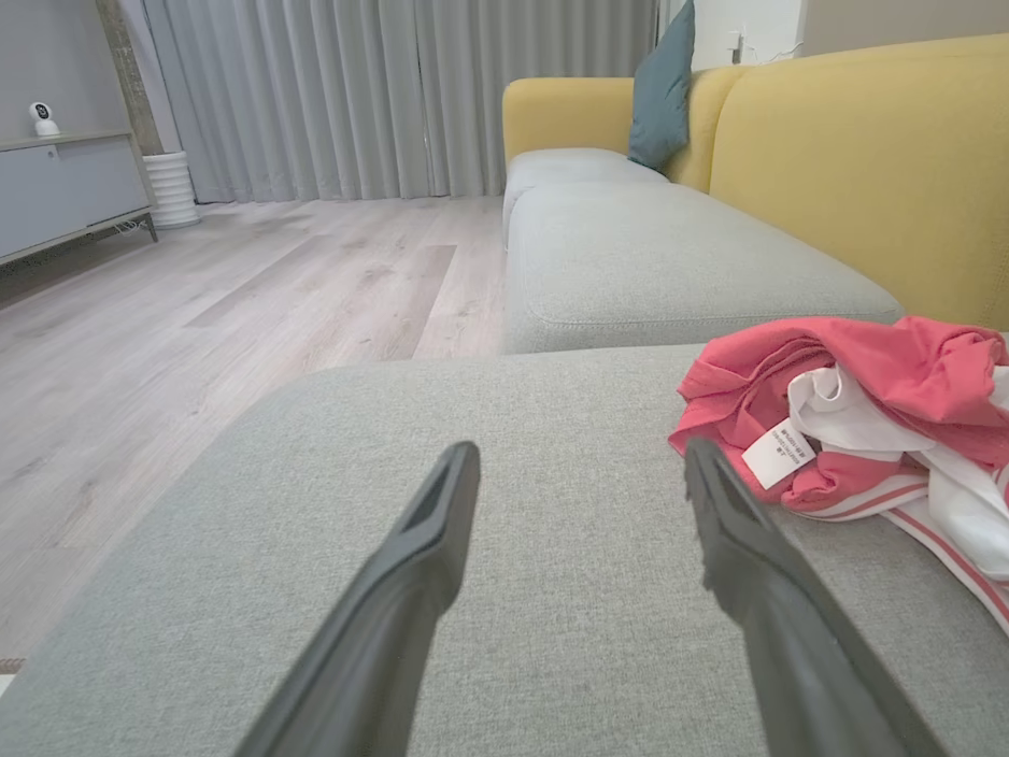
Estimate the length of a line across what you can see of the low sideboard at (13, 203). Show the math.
Physical size ≈ 38.2 cm
Edges: (3, 143), (22, 256)
Size in the image = √((22 − 3)² + (256 − 143)²) = 115 px
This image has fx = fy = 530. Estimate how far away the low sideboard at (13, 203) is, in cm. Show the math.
Depth = focal length × physical size ÷ size in the image = 530 × 38.2 ÷ 115 = 176.1 cm
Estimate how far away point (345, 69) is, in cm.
314.3
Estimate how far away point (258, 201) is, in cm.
344.5
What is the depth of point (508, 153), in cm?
272.0
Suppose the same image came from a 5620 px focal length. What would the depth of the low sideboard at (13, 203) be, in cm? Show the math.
Depth = focal length × physical size ÷ size in the image = 5620 × 38.2 ÷ 115 = 1866.8 cm
